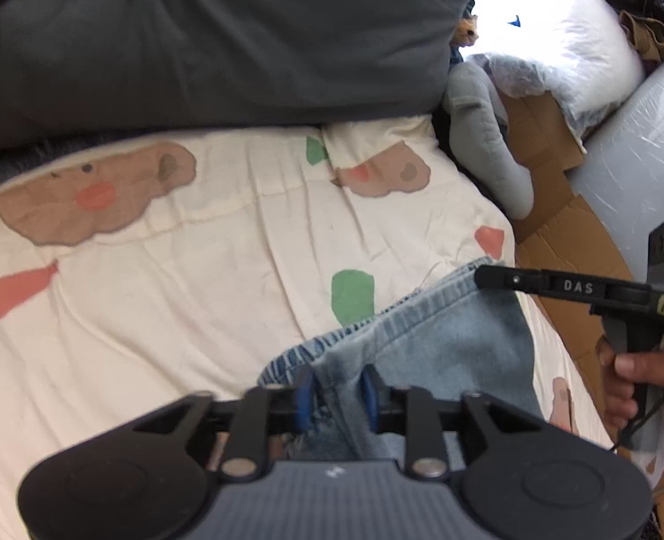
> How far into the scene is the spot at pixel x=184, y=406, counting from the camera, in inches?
about 3.2 in
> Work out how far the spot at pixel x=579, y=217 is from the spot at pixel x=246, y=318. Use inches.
about 26.9 in
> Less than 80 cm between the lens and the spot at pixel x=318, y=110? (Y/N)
Y
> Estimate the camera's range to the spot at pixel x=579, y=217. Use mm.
about 534 mm
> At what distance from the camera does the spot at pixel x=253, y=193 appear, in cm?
about 30.2 cm
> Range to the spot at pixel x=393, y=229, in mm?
about 375 mm
